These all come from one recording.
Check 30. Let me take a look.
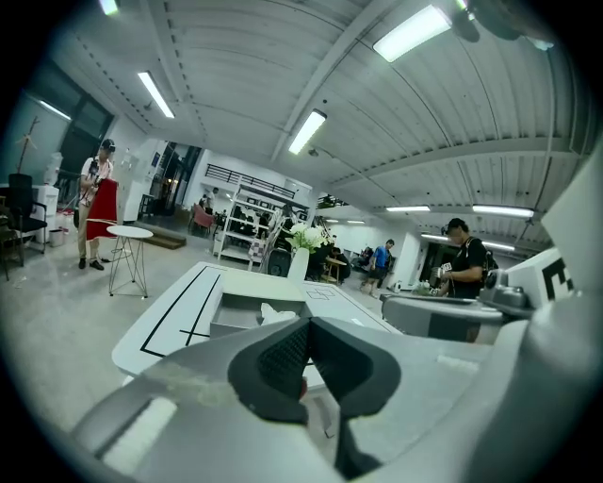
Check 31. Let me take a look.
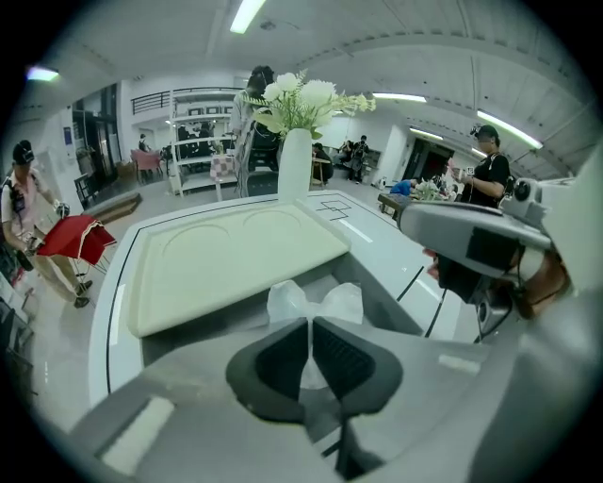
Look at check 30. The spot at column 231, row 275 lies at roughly 0.41 m from the camera.
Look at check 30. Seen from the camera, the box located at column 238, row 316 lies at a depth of 0.33 m.
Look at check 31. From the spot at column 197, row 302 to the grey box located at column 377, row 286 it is 0.18 m.
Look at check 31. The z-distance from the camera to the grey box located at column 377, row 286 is 0.15 m.
